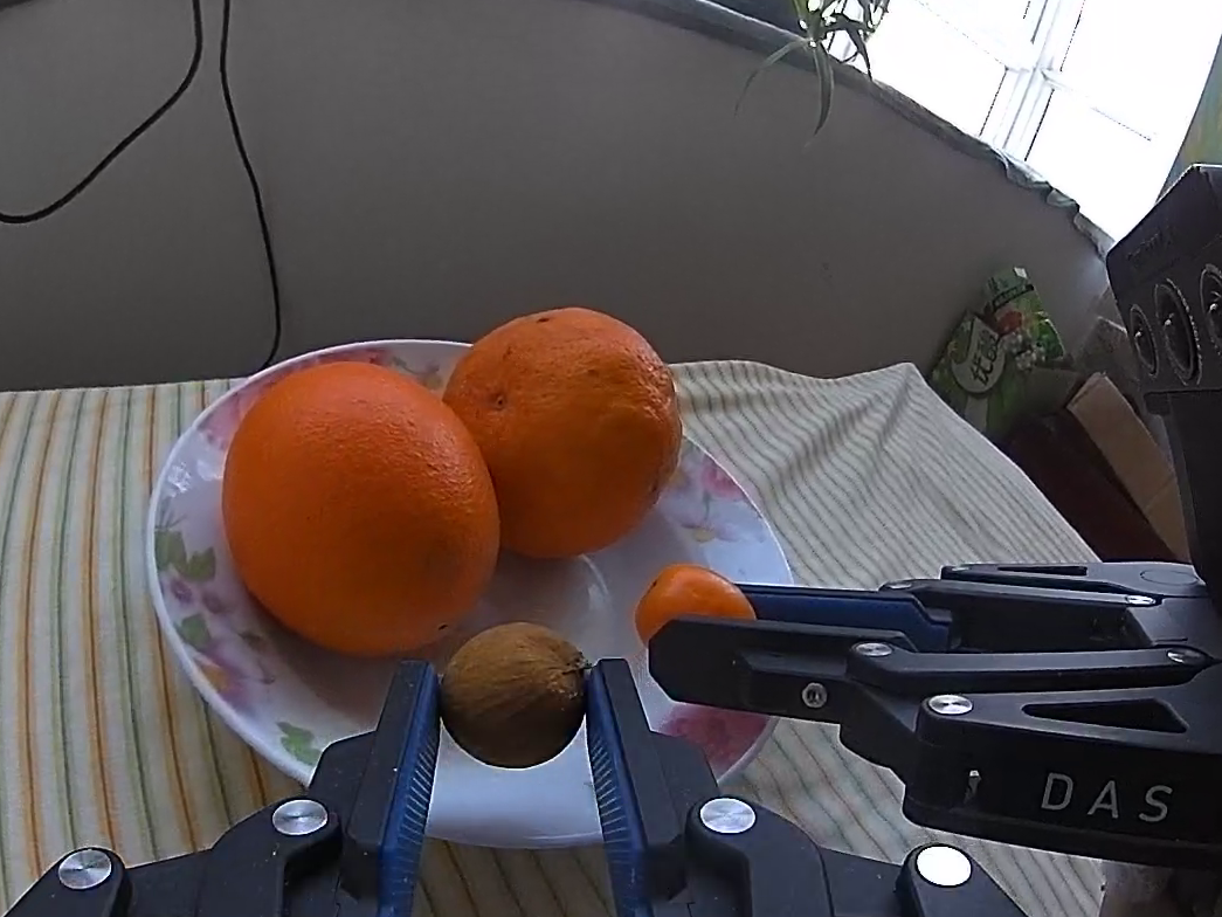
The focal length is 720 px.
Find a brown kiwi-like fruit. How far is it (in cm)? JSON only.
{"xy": [511, 681], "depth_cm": 11.4}
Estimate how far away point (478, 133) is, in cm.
42.2
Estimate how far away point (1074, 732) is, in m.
0.068
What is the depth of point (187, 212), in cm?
38.4
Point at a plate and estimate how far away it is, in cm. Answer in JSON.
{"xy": [290, 697], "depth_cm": 14.7}
